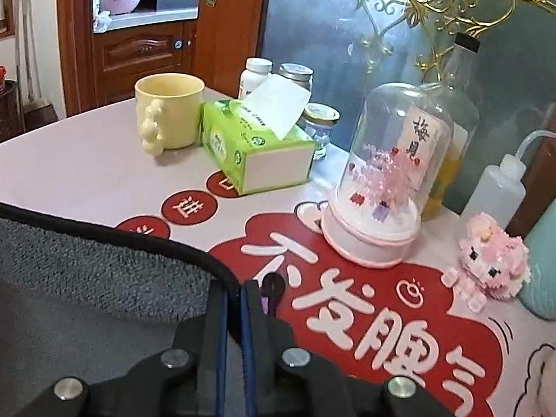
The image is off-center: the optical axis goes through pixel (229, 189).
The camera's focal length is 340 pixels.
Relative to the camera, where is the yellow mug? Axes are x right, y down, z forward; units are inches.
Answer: (-3.0, -4.8, 16.1)
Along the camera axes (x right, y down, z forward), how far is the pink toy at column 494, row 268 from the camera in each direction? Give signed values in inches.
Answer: (10.3, 2.7, 10.4)
